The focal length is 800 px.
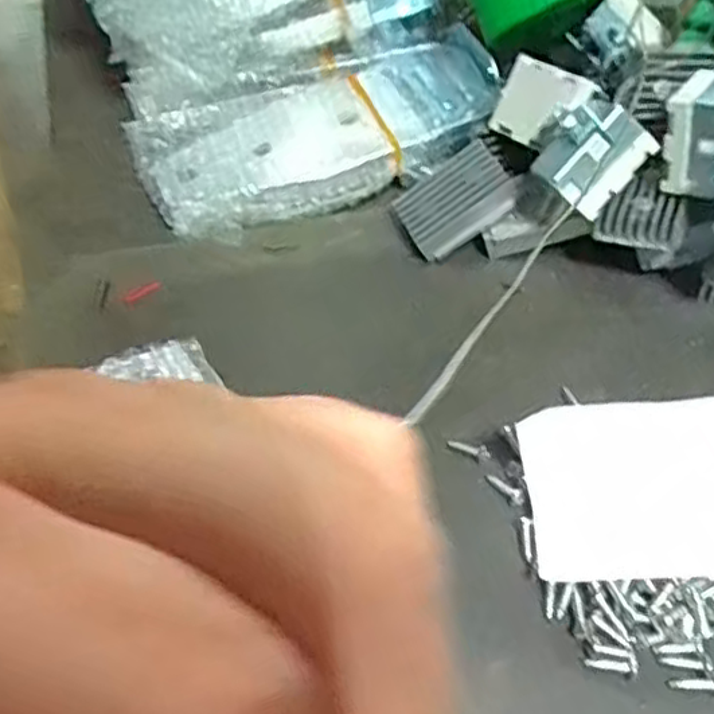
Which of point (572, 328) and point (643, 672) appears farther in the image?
point (572, 328)

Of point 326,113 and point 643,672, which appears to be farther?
point 326,113

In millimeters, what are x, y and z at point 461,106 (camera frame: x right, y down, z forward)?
(47, -111, 355)

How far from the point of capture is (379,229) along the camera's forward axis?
33.9cm

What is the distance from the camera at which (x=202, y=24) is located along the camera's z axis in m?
0.369

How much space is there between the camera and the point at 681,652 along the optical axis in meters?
0.217

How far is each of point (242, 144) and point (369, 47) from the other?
8.8 cm

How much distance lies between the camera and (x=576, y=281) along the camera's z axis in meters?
0.323

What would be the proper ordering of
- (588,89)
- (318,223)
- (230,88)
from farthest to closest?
(230,88) → (318,223) → (588,89)

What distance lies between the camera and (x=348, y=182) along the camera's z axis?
1.135 ft

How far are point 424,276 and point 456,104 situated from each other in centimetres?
8.8

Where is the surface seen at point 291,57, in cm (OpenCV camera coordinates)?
(-3.1, -14.3, 38.8)

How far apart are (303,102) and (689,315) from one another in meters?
0.198

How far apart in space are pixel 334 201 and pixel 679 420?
18.1 cm

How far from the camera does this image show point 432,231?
327 millimetres

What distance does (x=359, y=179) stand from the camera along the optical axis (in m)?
0.347

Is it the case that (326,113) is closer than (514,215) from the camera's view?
No

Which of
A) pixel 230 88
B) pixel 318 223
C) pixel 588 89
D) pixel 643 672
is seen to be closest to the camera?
pixel 643 672

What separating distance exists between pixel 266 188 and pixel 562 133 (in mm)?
123

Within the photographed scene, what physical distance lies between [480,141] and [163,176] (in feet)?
0.452

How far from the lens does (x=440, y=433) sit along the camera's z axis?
10.53 inches

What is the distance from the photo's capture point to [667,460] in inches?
8.72

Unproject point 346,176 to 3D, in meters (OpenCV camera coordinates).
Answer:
(-0.004, -0.077, 0.345)
